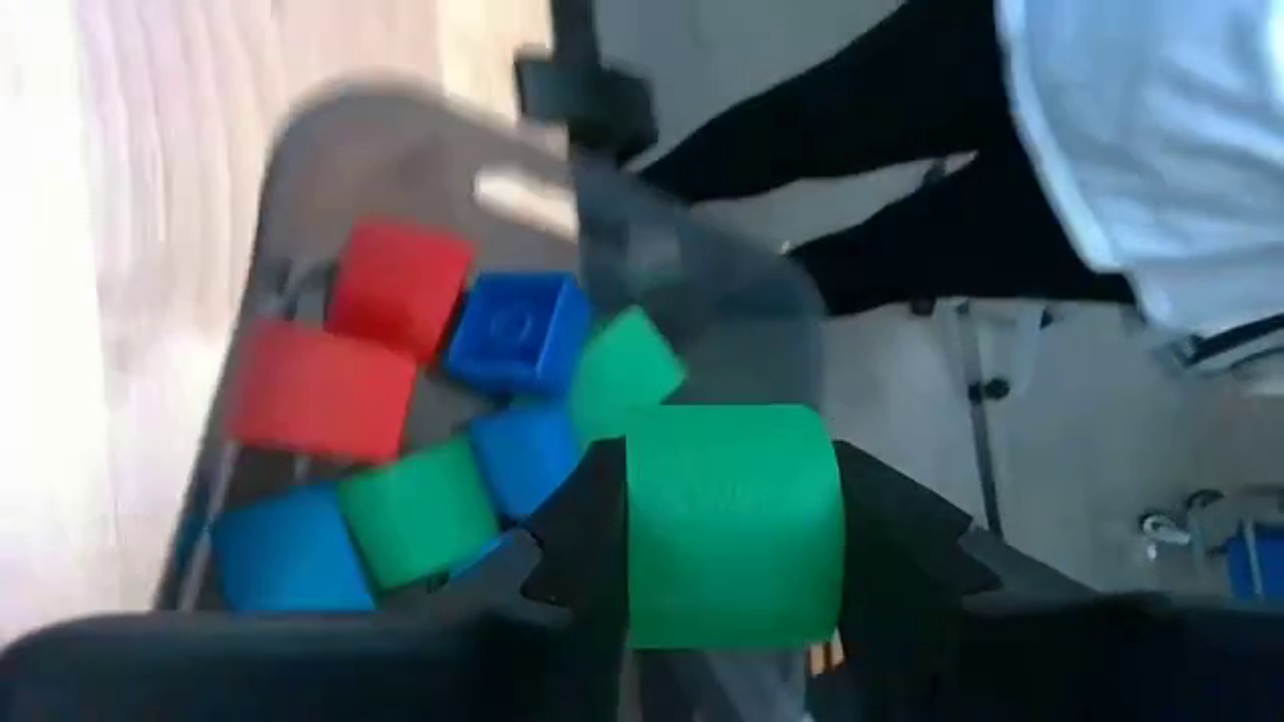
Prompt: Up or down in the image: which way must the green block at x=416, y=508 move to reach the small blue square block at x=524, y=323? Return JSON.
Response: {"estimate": "up"}

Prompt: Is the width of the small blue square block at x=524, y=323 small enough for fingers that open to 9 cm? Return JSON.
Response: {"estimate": true}

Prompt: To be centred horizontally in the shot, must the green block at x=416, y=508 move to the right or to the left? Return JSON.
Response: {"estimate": "right"}

